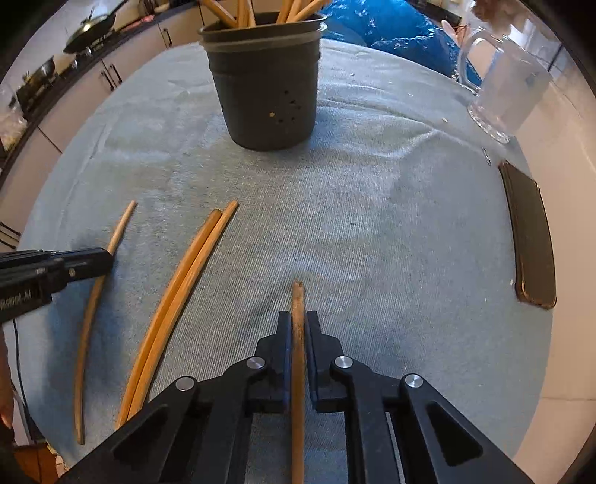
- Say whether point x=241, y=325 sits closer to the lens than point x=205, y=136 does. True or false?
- true
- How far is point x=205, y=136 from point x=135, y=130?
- ~4.4 in
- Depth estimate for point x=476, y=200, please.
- ~6.0 in
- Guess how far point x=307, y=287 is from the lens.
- ~5.3 in
